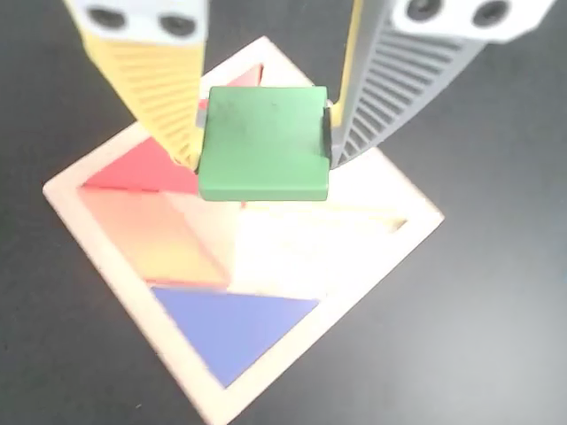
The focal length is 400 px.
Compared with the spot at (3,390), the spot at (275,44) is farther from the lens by 5.5cm.
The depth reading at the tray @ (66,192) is 16.6cm.
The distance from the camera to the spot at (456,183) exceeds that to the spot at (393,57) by 10.1cm.
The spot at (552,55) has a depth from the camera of 21.0cm.
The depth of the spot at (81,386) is 14.9cm.
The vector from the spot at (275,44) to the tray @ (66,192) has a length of 11.9cm.
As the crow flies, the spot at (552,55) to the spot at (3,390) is 29.1cm.
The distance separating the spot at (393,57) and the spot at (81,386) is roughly 15.2cm.
